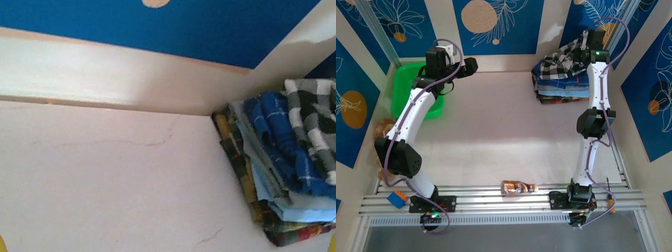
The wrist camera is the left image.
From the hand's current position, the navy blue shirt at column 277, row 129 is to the right.
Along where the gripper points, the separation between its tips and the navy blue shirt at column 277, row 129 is 37.0 cm.
